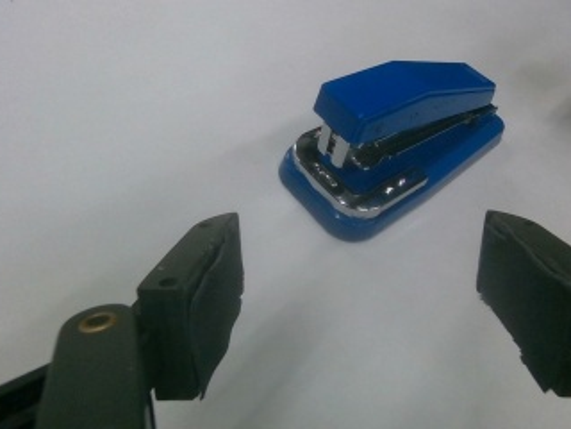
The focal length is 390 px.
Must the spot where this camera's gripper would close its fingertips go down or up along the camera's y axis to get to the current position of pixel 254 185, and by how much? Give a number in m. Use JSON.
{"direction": "up", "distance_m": 0.021}

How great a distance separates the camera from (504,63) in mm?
279

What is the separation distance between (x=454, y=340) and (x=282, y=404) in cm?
7.0

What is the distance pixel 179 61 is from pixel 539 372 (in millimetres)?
231

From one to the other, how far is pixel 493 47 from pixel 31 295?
334mm

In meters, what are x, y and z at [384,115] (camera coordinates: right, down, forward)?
(0.037, -0.036, 0.139)

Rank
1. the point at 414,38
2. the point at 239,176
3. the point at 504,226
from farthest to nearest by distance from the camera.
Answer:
the point at 414,38, the point at 239,176, the point at 504,226

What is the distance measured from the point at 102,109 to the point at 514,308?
200 millimetres

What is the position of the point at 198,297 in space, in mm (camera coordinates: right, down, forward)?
(-16, 15, 74)

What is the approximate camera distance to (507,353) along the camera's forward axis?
14.4cm

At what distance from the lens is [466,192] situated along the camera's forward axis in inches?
7.62

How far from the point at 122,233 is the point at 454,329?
13.8 centimetres

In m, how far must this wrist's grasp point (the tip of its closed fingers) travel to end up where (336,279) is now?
0.049

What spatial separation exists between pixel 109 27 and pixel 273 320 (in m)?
0.209

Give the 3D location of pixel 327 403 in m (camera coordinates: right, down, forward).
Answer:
(0.014, 0.063, 0.129)

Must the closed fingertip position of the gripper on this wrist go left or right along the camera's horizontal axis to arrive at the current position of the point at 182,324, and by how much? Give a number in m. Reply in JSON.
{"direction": "left", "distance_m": 0.039}

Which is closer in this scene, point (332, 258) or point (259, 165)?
point (332, 258)

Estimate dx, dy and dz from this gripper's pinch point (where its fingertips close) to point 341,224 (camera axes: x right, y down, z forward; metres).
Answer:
(0.003, -0.003, 0.052)

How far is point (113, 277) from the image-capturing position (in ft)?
0.490

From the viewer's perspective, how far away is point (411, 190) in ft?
0.559

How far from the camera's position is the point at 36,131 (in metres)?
0.189

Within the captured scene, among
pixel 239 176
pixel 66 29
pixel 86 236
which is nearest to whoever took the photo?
pixel 86 236

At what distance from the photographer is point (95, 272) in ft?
0.492

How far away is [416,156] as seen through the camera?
18.4 cm

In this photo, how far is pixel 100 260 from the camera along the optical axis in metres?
0.153

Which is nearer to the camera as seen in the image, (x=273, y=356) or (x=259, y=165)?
(x=273, y=356)

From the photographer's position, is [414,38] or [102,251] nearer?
[102,251]
